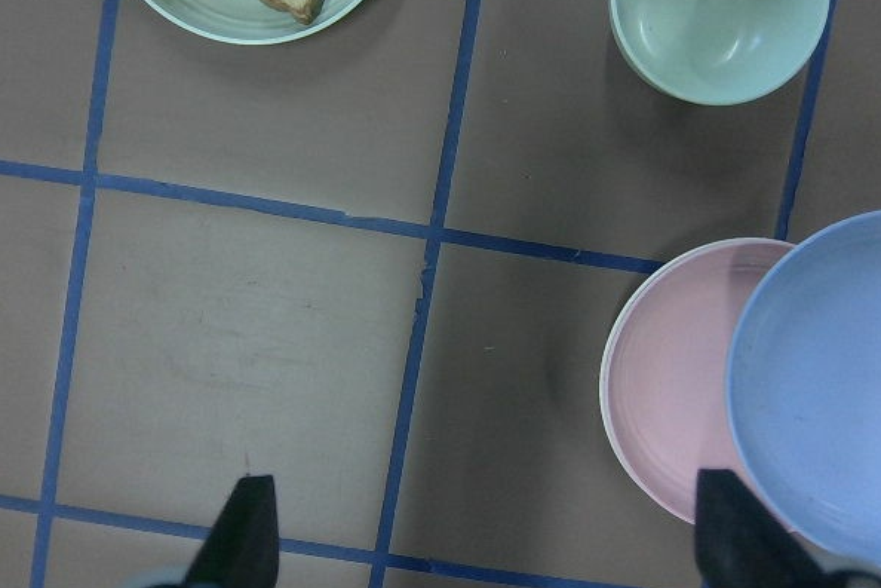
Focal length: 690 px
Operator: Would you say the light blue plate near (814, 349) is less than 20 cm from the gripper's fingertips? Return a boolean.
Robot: false
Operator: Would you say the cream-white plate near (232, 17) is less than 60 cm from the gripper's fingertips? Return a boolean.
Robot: true
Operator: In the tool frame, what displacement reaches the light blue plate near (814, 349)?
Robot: 24.7 cm to the right, 5.0 cm down, 30.2 cm forward
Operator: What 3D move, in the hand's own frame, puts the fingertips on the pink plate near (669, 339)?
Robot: 15.5 cm to the right, 4.7 cm down, 32.1 cm forward
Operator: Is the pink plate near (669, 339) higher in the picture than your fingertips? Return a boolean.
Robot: true
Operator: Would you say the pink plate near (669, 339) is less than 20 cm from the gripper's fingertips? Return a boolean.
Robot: false
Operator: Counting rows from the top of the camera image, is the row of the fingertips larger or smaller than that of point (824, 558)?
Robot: smaller
